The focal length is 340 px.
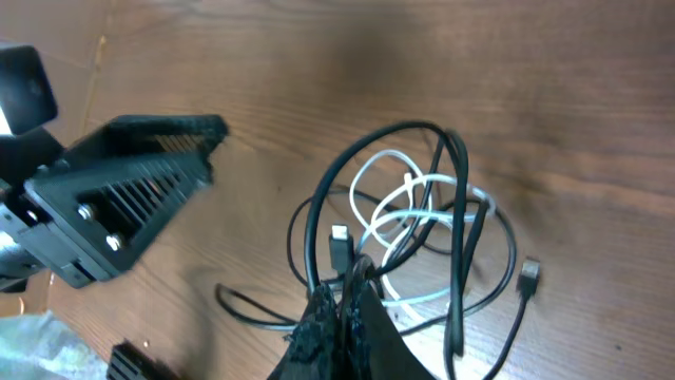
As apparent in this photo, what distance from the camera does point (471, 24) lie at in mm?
361

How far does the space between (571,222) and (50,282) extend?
1.040 metres

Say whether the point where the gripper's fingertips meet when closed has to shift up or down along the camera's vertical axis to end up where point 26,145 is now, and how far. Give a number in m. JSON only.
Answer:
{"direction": "up", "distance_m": 0.059}

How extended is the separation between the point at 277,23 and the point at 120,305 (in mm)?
588

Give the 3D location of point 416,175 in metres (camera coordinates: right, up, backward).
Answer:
(0.089, 0.014, -0.374)

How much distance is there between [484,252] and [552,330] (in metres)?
0.083

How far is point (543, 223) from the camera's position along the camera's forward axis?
30.7cm

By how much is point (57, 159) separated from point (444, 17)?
1.239 ft

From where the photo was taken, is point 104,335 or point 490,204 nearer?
point 490,204

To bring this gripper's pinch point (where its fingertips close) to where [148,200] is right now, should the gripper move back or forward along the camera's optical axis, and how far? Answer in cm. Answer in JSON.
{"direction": "forward", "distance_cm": 8.8}

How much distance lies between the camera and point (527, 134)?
0.322m

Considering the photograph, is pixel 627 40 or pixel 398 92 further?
pixel 398 92

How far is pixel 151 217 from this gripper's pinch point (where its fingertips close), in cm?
13.8

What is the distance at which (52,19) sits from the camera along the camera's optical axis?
0.727 metres

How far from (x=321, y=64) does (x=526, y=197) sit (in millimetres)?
300

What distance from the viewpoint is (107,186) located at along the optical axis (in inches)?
6.71

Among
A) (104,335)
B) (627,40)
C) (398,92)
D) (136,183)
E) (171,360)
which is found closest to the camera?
(136,183)

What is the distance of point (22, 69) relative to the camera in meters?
0.178

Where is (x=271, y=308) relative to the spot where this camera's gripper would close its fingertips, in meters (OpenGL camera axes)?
(-0.084, -0.126, -0.363)

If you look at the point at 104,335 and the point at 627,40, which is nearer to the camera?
the point at 627,40

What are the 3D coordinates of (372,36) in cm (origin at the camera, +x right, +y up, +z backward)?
(4.8, 18.8, -42.3)

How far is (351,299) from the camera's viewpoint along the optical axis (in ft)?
0.263

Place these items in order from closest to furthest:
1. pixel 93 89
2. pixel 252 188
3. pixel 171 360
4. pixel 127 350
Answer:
pixel 252 188 → pixel 171 360 → pixel 127 350 → pixel 93 89

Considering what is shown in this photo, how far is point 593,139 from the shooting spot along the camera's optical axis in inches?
11.60

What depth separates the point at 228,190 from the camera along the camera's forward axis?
527mm

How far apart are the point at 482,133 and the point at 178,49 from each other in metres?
0.574

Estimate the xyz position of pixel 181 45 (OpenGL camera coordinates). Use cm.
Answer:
(-28.7, 26.8, -64.0)
